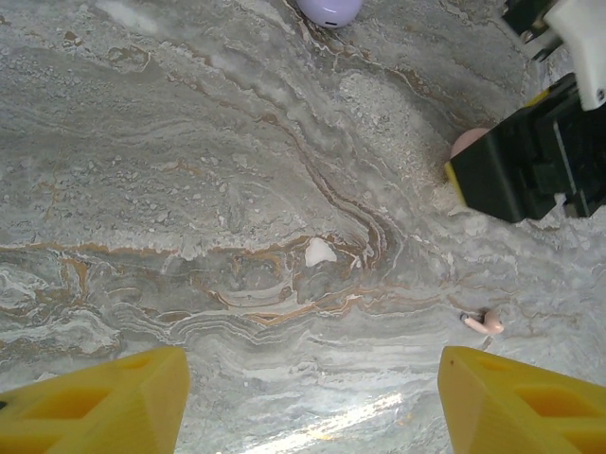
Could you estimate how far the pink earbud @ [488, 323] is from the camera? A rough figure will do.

Roughly 11 inches.

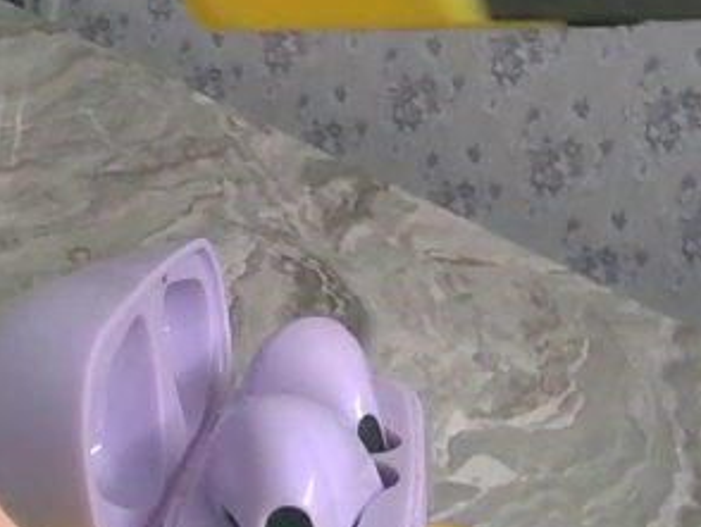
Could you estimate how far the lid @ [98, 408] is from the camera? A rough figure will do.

Roughly 3 inches.

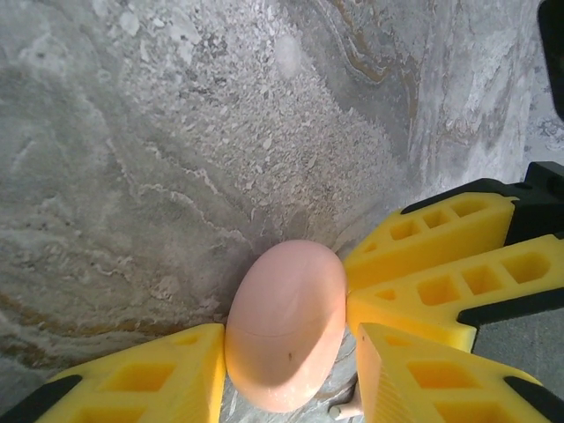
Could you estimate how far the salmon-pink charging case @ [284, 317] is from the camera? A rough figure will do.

Roughly 3 inches.

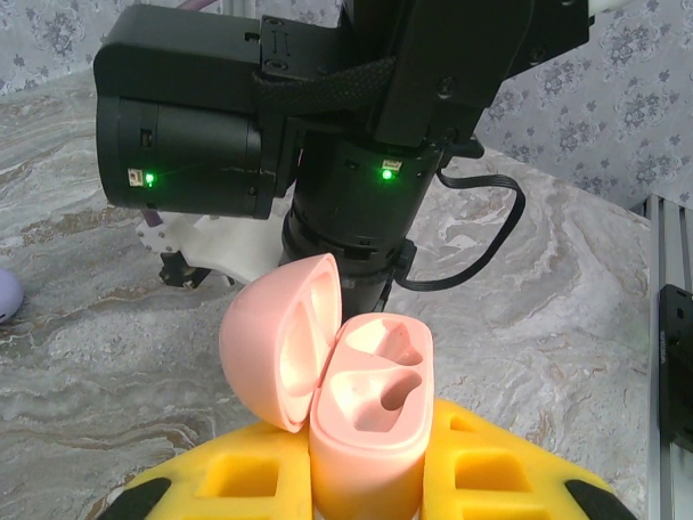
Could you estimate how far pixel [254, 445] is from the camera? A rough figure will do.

Roughly 3 inches.

